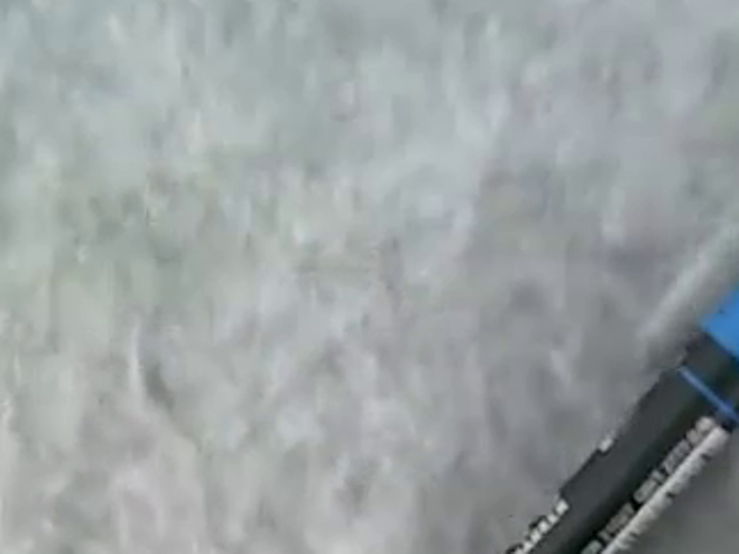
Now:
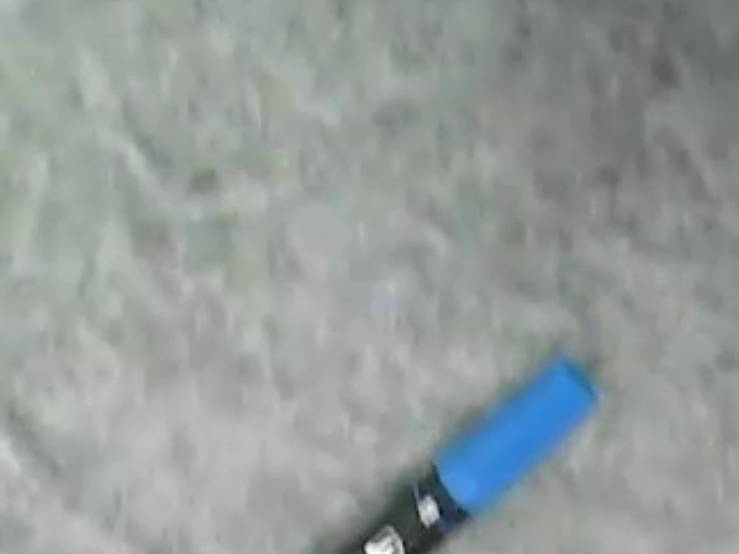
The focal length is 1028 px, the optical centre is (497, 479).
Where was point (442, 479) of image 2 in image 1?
moved
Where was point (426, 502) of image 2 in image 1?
moved
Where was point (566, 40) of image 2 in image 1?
out of view
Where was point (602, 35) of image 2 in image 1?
out of view
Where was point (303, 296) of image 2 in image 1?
out of view
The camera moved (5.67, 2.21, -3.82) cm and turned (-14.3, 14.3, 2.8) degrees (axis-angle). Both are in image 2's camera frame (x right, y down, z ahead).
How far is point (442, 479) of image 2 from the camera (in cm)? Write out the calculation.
Match in image 1: it moved, so can't triangulate
Depth ≈ 15.7 cm
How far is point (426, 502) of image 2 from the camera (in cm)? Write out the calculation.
Match in image 1: it moved, so can't triangulate
Depth ≈ 15.8 cm
